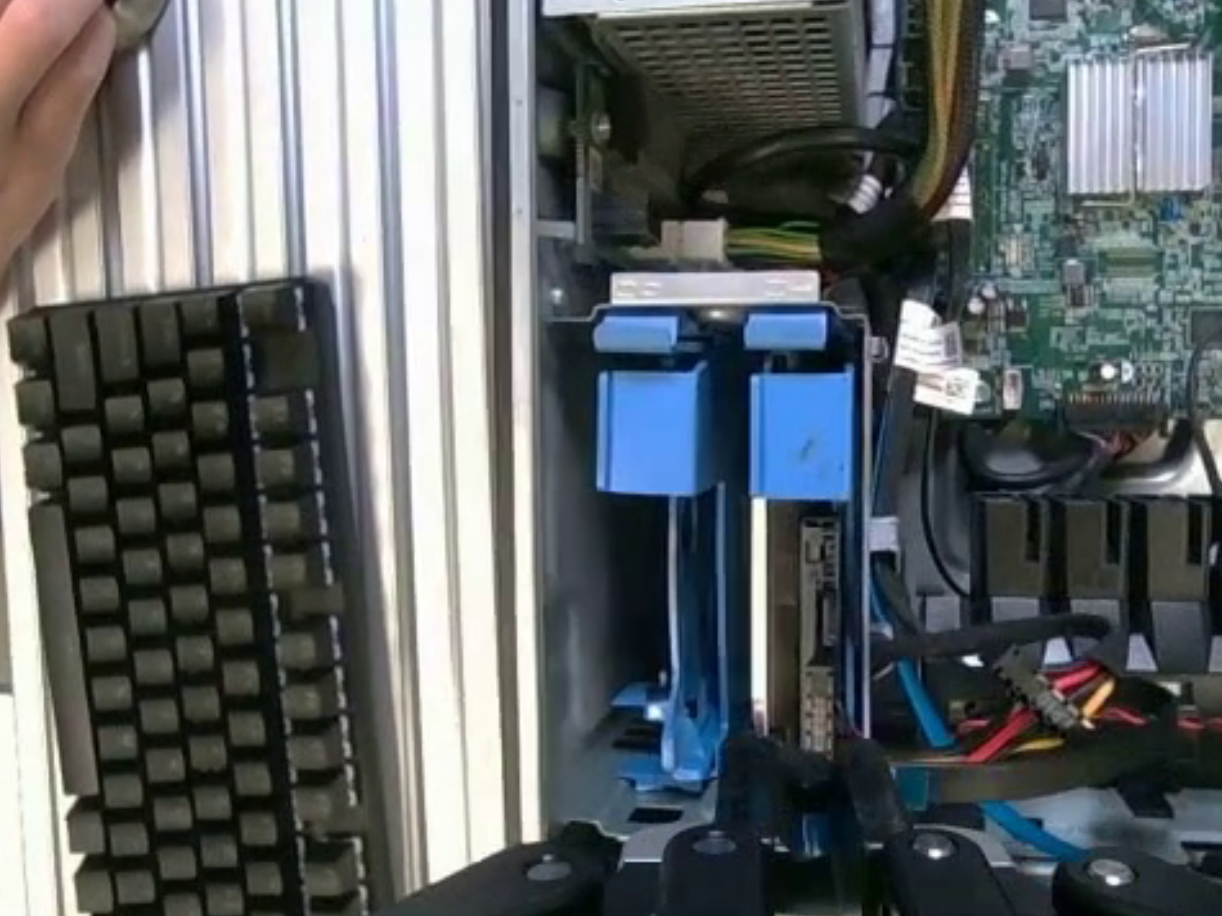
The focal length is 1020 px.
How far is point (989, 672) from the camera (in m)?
0.261
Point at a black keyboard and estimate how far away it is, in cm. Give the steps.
Position in the image: (194, 541)
Edge pixels: (49, 674), (356, 640)
Size in pixels = sqrt((356 - 49)^2 + (674 - 640)^2) = 309 px
True size ≈ 12.3 cm
Distance = focal length * true size / size in pixels = 1020 * 12.3 / 309 = 40.6 cm
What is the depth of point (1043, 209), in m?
0.334
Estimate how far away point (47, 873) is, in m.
0.435
